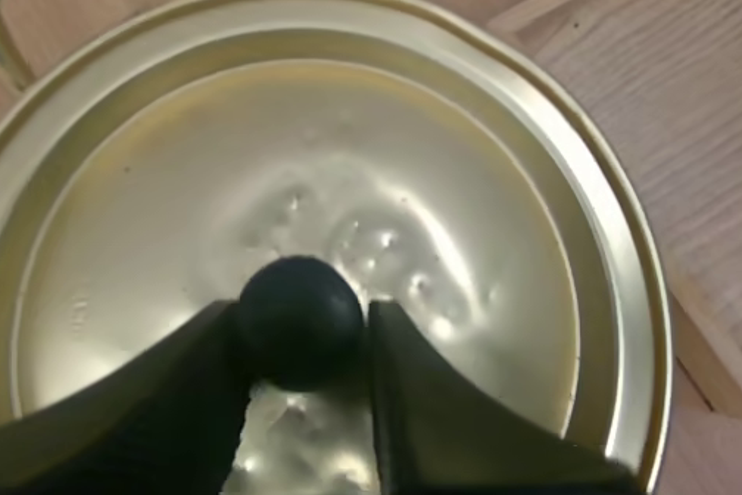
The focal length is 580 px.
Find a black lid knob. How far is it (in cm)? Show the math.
Pixel: (301, 323)
Endpoints: (245, 347), (356, 297)
Apparent size = sqrt((356 - 245)^2 + (347 - 297)^2) = 122 px
Physical size: about 2.5 cm
Distance from the camera = focal length * physical size / apparent size = 580 * 2.5 / 122 = 11.9 cm
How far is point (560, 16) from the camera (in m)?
0.22
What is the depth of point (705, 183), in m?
0.21
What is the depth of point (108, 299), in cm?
13.0
